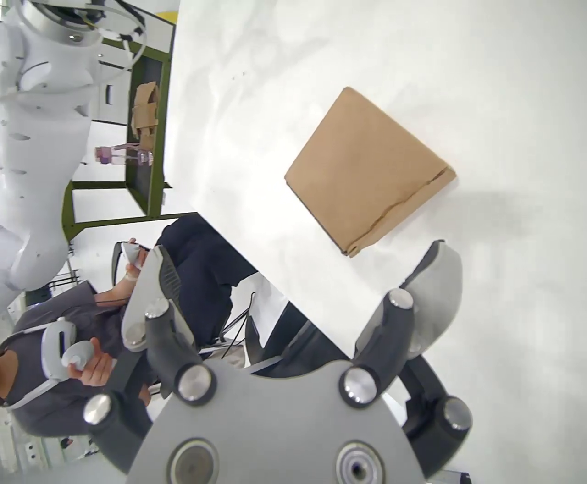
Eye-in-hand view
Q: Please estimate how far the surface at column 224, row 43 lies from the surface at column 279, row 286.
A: approx 14.4 in
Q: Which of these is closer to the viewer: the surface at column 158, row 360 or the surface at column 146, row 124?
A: The nearer one is the surface at column 158, row 360.
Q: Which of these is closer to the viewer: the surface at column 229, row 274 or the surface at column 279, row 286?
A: Looks like the surface at column 279, row 286.
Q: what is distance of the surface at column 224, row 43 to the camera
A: About 11.9 in.
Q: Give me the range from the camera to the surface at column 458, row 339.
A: Depth: 7.4 in.
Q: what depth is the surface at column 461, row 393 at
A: Close to 7.6 in.
